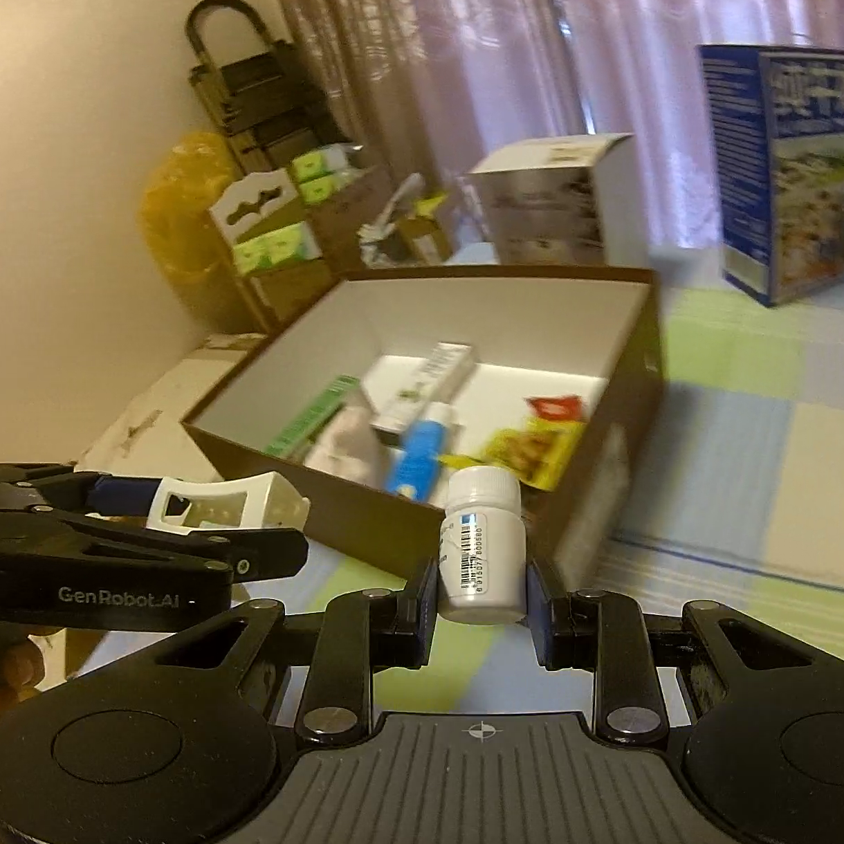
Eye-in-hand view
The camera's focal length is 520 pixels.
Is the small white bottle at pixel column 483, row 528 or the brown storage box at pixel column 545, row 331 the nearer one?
the small white bottle

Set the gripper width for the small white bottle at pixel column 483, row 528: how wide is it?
roughly 2.3cm

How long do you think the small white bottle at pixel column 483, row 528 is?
roughly 4.6cm

